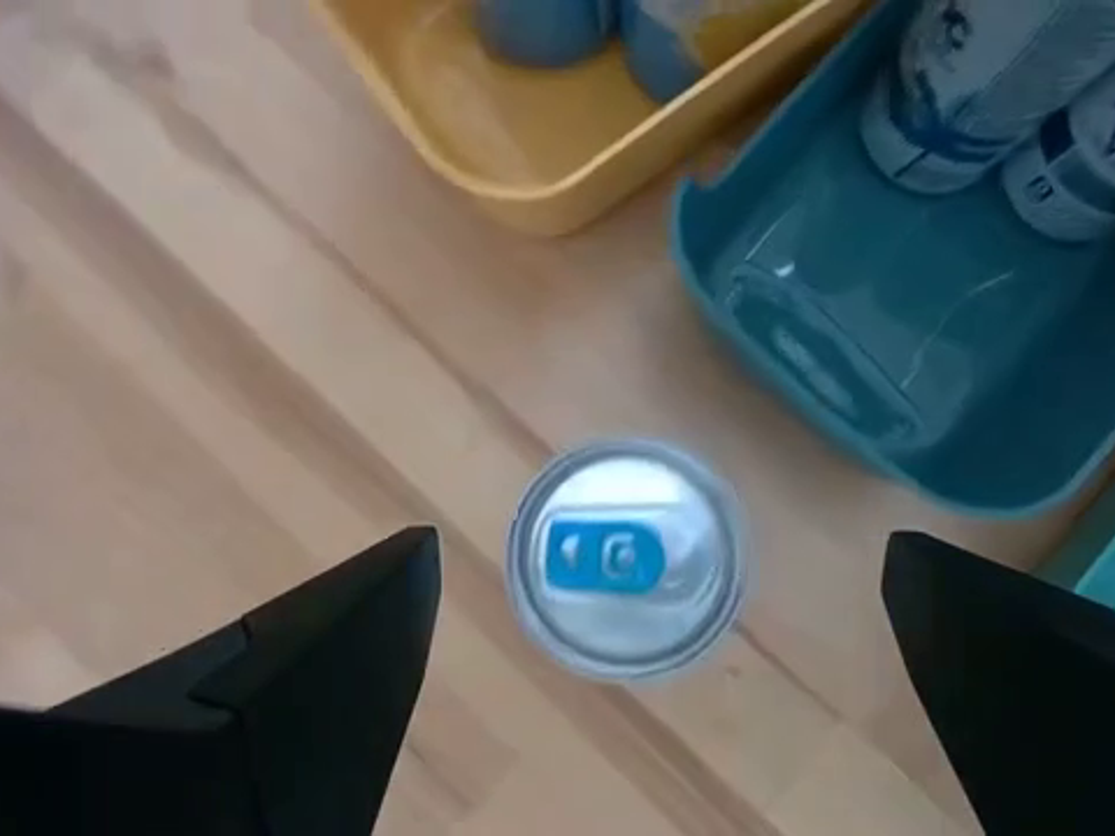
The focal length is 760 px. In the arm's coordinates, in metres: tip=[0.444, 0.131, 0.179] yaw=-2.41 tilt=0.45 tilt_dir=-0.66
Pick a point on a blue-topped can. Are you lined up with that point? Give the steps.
Blue-topped can: pixel (623, 558)
Where the gripper would land: (664, 530)
Error right in the image: about -0.009 m
Error up in the image: about -0.005 m
Image right, in the arm's axes = (cos(yaw), sin(yaw)) = (cos(-2.41), sin(-2.41)) = (-0.744, -0.668)
Image up, in the arm's axes = (-sin(yaw), cos(yaw)) = (0.668, -0.744)
Move = error right * image right + error up * image up = -0.009 * (-0.744, -0.668) + (-0.005) * (0.668, -0.744) = (0.003, 0.010) m
New position = tip + move = (0.444, 0.131) + (0.003, 0.010) = (0.447, 0.141) m
Distance to move = sqrt(0.003^2 + 0.010^2) = 0.010 m
Lined up (within 0.02 m)? 0.010 < 0.02, so yes
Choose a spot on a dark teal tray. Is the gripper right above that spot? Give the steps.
Dark teal tray: pixel (941, 349)
Where the gripper would land: (664, 530)
Error right in the image: about 0.109 m
Error up in the image: about 0.062 m
Image right, in the arm's axes = (cos(yaw), sin(yaw)) = (cos(-2.41), sin(-2.41)) = (-0.744, -0.668)
Image up, in the arm's axes = (-sin(yaw), cos(yaw)) = (0.668, -0.744)
Move = error right * image right + error up * image up = 0.109 * (-0.744, -0.668) + 0.062 * (0.668, -0.744) = (-0.040, -0.119) m
New position = tip + move = (0.444, 0.131) + (-0.040, -0.119) = (0.404, 0.012) m
Distance to move = sqrt((-0.040)^2 + (-0.119)^2) = 0.126 m
Lined up (within 0.02 m)? 0.126 >= 0.02, so no
